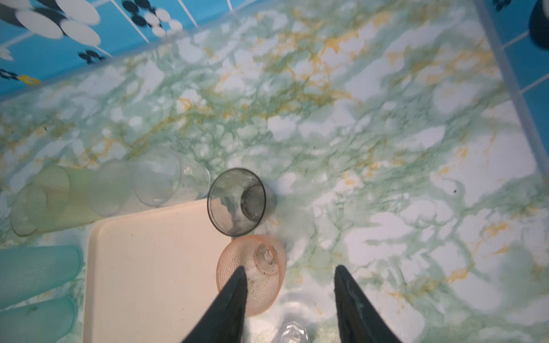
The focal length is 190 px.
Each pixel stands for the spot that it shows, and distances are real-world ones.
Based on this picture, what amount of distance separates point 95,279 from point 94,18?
453 mm

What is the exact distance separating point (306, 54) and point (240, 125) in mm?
157

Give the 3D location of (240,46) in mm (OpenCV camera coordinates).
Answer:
(-91, -206, 352)

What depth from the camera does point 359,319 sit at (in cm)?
6.4

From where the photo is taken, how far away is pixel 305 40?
32.7 centimetres

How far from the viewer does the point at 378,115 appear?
0.282 meters

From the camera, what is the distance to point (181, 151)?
0.340 m

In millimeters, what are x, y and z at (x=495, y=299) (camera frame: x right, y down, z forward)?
(236, 145, 221)

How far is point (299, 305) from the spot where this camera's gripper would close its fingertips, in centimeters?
20.9

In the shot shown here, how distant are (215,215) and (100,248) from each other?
277 millimetres

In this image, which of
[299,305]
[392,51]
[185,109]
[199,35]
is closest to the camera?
[299,305]

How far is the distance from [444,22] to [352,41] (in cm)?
13.2

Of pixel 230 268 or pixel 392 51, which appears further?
pixel 392 51

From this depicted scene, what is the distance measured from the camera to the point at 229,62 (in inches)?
13.83

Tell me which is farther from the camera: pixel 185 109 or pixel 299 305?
pixel 185 109

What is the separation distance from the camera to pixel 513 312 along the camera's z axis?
0.215 m

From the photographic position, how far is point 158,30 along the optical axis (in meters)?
0.408

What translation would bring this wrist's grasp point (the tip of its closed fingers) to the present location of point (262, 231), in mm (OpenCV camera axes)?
(-38, 41, 194)

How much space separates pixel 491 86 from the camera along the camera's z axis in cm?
25.9

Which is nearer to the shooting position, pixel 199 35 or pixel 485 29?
pixel 485 29

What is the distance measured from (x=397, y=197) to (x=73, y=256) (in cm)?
53.9

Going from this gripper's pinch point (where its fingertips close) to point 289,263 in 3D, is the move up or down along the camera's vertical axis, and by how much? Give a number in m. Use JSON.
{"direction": "down", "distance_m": 0.078}

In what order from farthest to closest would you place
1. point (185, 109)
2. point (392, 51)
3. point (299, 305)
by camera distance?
point (185, 109), point (392, 51), point (299, 305)

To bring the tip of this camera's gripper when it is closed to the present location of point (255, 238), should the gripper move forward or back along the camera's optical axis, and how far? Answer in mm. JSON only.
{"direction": "forward", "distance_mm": 123}

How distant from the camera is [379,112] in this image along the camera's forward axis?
0.928 feet

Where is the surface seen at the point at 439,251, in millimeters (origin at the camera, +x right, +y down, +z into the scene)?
(186, 99, 239)

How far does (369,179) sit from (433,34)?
22.6 cm
